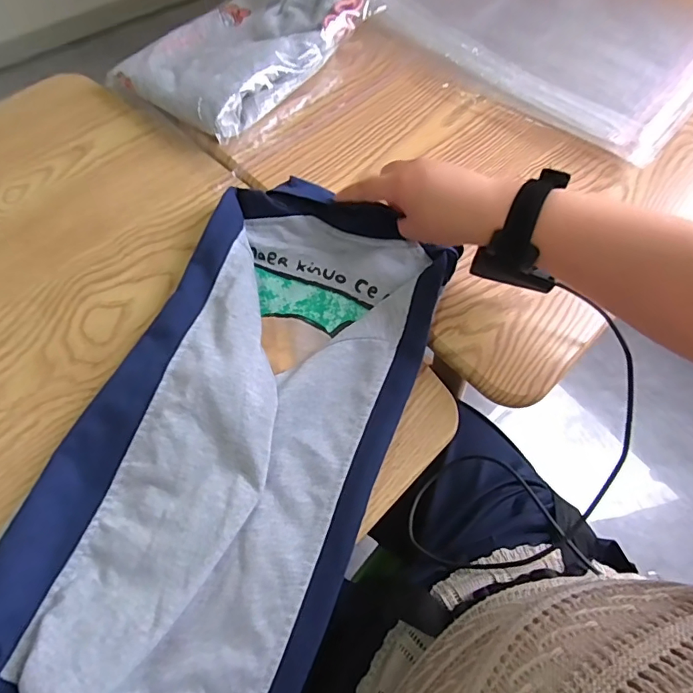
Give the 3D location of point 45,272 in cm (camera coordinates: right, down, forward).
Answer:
(-27.3, -6.7, 44.3)

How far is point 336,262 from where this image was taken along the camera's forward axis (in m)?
0.441

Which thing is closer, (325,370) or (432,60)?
(325,370)

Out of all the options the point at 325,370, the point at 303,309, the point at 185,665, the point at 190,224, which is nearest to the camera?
the point at 185,665

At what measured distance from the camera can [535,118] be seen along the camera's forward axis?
54.4 cm

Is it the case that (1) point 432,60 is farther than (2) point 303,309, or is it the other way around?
(1) point 432,60

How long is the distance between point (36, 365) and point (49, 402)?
0.120 ft

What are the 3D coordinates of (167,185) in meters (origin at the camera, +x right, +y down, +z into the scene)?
(-0.181, -0.163, 0.495)

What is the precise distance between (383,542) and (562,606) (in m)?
0.445

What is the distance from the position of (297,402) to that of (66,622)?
20.5 centimetres

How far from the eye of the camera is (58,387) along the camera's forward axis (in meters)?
0.397

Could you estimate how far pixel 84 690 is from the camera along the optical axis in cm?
27.8

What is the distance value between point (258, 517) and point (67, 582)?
0.424 feet

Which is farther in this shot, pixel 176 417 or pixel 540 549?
pixel 540 549

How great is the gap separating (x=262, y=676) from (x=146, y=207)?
1.368ft

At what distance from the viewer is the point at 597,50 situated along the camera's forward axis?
1.981ft

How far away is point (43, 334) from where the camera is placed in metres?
0.416

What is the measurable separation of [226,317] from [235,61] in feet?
0.993

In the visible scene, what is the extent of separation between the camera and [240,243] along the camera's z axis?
433 millimetres

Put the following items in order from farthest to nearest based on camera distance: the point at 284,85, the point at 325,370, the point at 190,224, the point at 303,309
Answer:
the point at 284,85
the point at 190,224
the point at 303,309
the point at 325,370

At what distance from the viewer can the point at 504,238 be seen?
349mm

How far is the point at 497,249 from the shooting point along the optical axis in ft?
1.176

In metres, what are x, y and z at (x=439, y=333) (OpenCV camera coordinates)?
(0.083, -0.012, 0.427)
